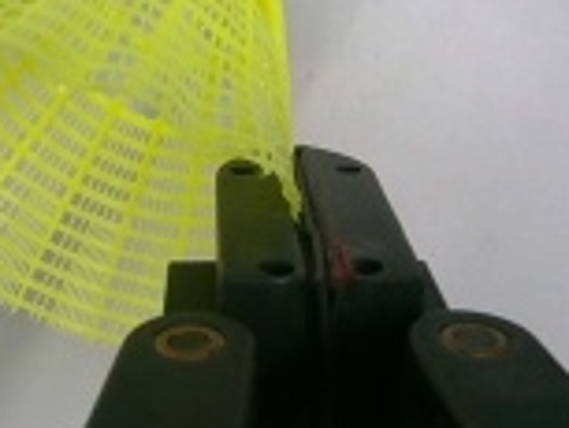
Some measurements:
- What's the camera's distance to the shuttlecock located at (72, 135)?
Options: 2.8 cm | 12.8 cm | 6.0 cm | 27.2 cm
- 12.8 cm
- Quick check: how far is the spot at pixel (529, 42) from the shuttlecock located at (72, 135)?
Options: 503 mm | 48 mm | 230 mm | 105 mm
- 105 mm
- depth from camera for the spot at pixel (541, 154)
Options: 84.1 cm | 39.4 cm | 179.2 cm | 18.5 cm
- 18.5 cm
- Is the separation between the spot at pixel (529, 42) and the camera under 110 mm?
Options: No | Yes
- No
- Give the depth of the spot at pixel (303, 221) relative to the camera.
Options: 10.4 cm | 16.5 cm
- 10.4 cm
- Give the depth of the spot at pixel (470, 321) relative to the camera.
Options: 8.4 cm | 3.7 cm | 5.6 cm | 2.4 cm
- 8.4 cm
